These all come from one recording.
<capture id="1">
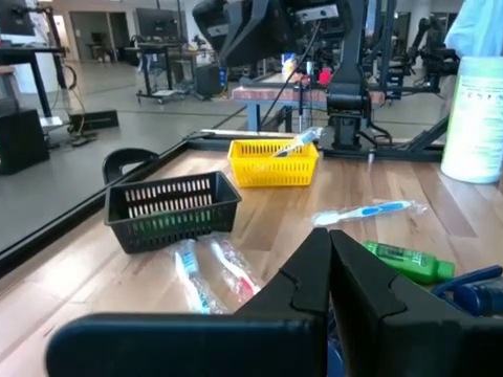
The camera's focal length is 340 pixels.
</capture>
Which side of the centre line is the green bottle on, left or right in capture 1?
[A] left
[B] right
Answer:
B
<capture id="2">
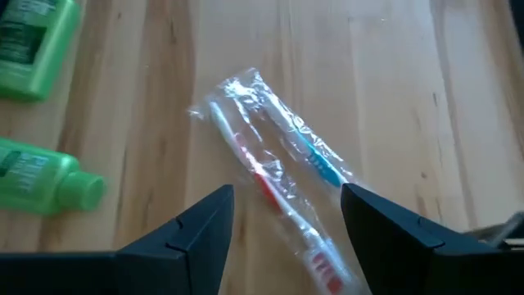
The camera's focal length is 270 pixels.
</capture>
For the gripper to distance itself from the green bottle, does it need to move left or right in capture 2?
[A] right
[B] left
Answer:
A
